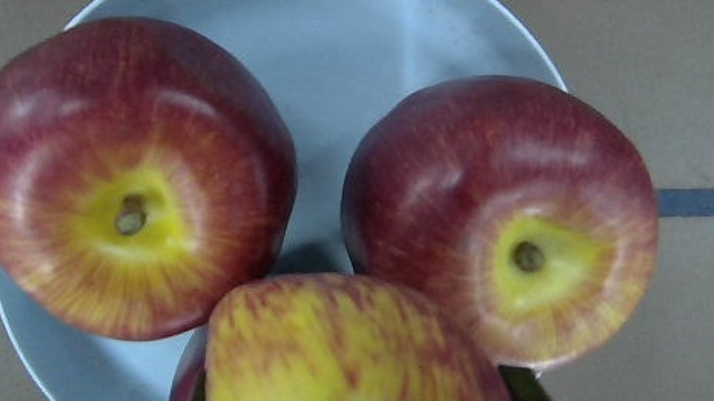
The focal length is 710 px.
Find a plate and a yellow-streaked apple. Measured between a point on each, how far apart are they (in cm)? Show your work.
Plate: at (344, 20), depth ≈ 21.0 cm
Yellow-streaked apple: at (129, 155), depth ≈ 15.1 cm
Difference across the image ≈ 6.2 cm
Depth difference = 21.0 − 15.1 = 5.9 cm
Distance = √(difference across the image² + depth difference²) = √(6.2² + 5.9²) = 8.6 cm
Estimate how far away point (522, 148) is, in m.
0.162
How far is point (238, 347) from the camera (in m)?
0.118
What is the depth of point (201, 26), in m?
0.204
